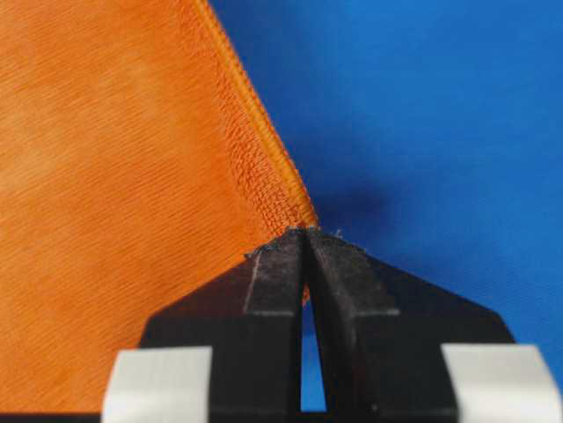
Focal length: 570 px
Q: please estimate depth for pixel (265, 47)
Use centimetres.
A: 24.4
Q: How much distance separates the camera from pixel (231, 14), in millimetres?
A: 248
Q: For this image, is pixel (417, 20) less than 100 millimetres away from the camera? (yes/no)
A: No.
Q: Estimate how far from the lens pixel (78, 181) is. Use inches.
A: 8.3
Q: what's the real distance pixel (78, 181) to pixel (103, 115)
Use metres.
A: 0.028
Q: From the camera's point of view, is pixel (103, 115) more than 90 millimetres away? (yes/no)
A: Yes.
